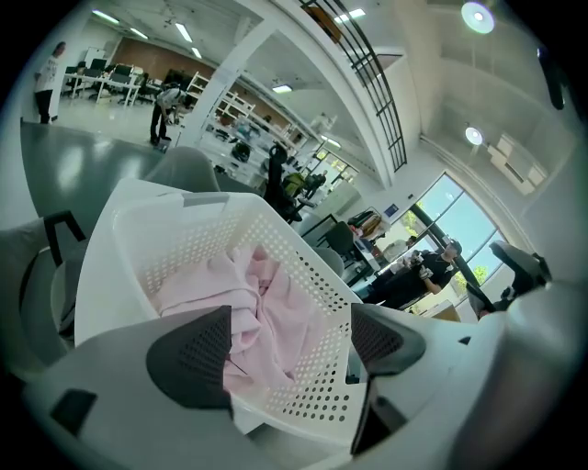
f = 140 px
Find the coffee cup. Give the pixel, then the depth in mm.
No coffee cup in view, so I can't say.

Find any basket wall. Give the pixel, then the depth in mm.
x=303, y=249, 290 millimeters

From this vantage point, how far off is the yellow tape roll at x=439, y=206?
I'd need a view that shows the yellow tape roll, and this one doesn't.

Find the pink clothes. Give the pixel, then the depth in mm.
x=249, y=295, 176 millimeters

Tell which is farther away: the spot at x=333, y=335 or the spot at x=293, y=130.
I'd go with the spot at x=293, y=130.

